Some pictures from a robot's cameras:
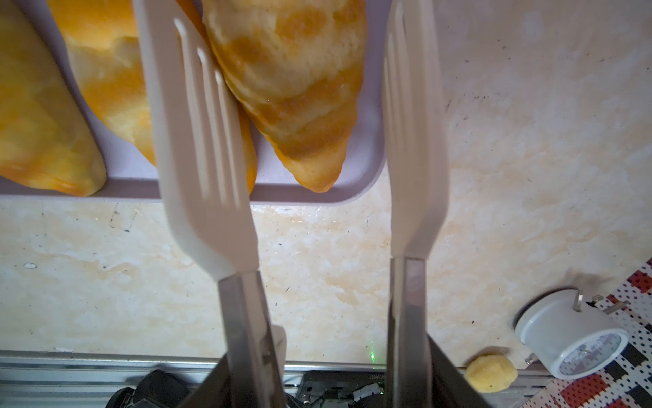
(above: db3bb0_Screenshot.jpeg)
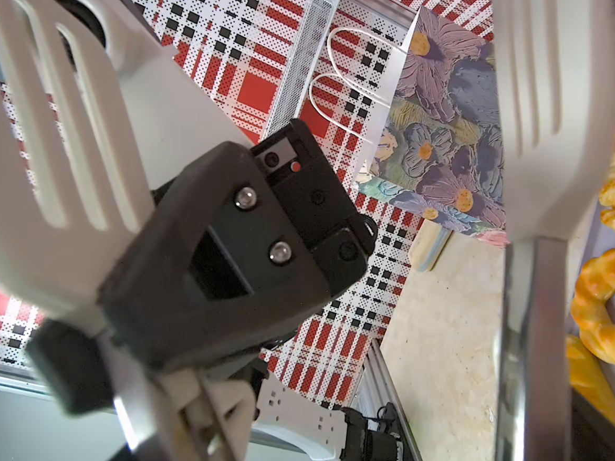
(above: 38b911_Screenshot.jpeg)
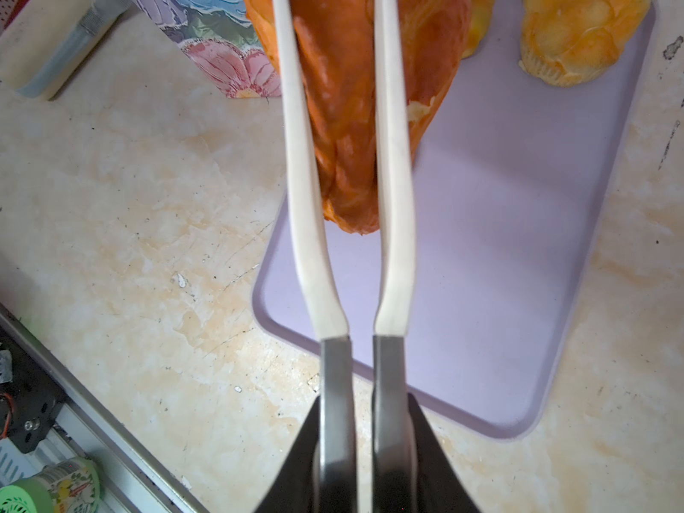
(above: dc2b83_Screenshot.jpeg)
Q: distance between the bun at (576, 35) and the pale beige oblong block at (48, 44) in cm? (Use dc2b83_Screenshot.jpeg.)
55.9
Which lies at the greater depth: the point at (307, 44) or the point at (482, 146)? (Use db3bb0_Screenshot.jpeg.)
point at (482, 146)
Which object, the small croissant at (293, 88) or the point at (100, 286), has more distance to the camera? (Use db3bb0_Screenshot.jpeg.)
point at (100, 286)
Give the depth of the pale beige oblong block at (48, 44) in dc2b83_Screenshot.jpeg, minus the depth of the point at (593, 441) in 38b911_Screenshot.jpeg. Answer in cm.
30.2
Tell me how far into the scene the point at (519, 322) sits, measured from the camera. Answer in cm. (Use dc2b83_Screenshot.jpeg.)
23.1
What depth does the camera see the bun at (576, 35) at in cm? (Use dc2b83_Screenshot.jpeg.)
20.2
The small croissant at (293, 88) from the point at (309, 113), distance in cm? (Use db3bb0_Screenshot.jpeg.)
1.2
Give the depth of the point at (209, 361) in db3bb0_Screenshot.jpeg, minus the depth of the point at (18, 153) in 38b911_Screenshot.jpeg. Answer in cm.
17.3
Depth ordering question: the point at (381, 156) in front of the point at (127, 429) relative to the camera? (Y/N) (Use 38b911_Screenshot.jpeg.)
N
